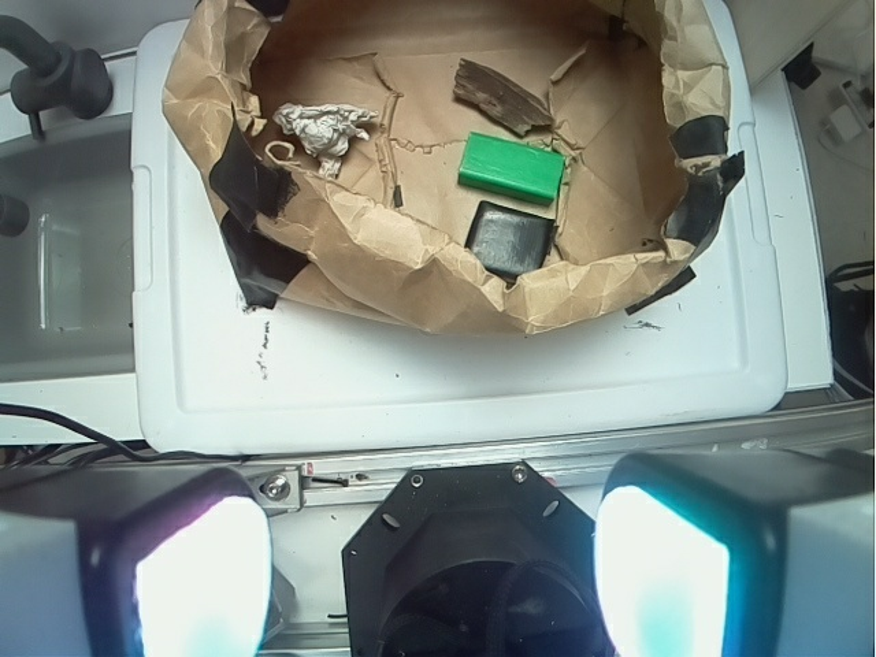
Suppose a haze effect is added that grows stronger toward the top of the picture; which of the white plastic lid at x=452, y=377 or the smooth green block at x=512, y=167 looks hazier?
[a] the smooth green block
[b] the white plastic lid
a
If the crumpled white wad at x=325, y=127's image x-coordinate (increasing rightward) were mistakenly reported using the wood chip at x=501, y=97's, would the value be too small or too large?
[a] too small
[b] too large
b
To push the wood chip at x=501, y=97 toward the crumpled white wad at x=325, y=127, should I put my hand on the right or left side of the wood chip at x=501, y=97, as seen from the camera?
[a] right
[b] left
a
